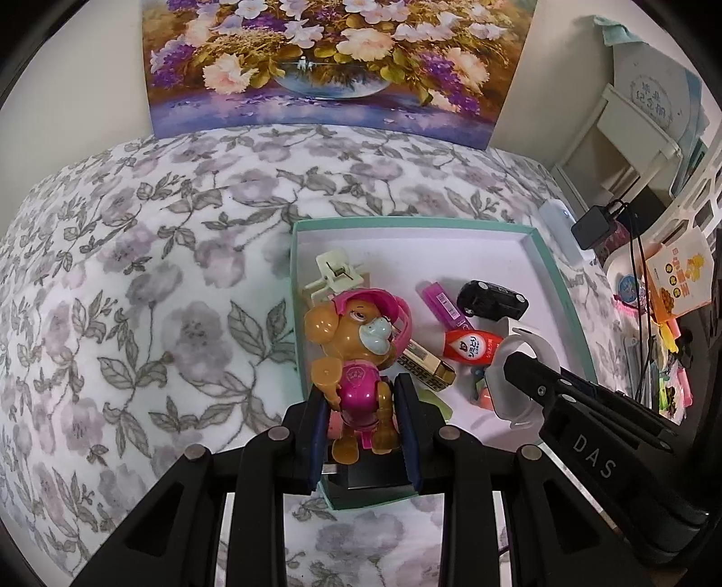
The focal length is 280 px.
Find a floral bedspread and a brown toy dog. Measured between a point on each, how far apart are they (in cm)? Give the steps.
Floral bedspread: pixel (146, 335), depth ≈ 19.8 cm
Brown toy dog: pixel (352, 327), depth ≈ 11.7 cm
Offset in the image plane ≈ 19.2 cm
Depth offset = 19.8 − 11.7 = 8.1 cm
Straight-line distance = √(offset in the image plane² + depth offset²) = √(19.2² + 8.1²) = 20.8 cm
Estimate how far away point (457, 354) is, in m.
0.211
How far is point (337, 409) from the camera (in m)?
0.105
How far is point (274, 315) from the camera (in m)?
0.227
